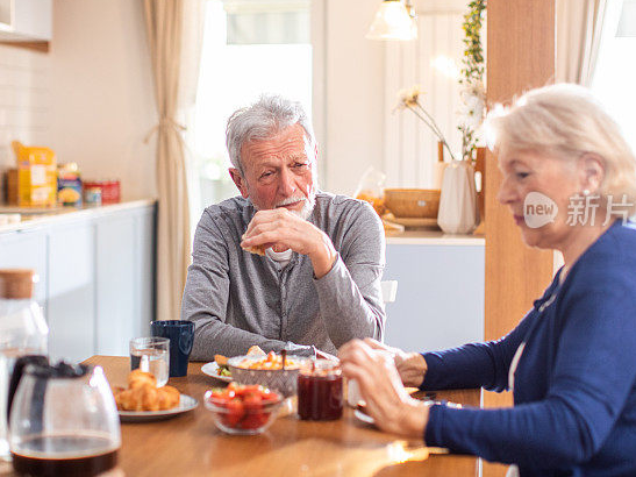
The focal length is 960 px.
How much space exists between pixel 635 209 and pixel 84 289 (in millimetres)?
3473

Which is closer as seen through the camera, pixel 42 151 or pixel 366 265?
pixel 366 265

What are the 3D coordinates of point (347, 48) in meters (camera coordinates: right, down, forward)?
(0.16, -1.08, 5.42)

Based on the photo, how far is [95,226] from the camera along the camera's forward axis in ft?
15.5

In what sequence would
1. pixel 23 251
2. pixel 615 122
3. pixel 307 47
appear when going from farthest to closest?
1. pixel 307 47
2. pixel 23 251
3. pixel 615 122

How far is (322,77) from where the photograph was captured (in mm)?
5596

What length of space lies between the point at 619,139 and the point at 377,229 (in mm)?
909

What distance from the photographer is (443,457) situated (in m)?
1.42

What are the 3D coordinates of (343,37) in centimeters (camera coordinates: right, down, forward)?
(15, -114, 542)

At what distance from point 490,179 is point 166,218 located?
284 centimetres

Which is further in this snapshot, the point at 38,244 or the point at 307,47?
the point at 307,47

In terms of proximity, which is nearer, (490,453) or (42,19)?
(490,453)

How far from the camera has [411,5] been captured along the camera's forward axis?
513cm

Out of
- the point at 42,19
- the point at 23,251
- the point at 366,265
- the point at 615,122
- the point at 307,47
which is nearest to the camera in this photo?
the point at 615,122

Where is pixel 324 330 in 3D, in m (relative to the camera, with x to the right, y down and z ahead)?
(0.02, 0.22, 2.27)

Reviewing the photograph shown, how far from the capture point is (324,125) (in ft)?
18.3

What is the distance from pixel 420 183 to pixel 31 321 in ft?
13.9

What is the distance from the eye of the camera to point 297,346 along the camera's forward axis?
203 cm

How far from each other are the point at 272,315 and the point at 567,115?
1.01 metres

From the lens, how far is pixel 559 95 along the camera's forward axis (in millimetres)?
1540

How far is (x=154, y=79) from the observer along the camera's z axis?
5.50 metres

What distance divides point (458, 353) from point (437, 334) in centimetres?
214

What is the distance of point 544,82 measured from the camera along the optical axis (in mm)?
2887
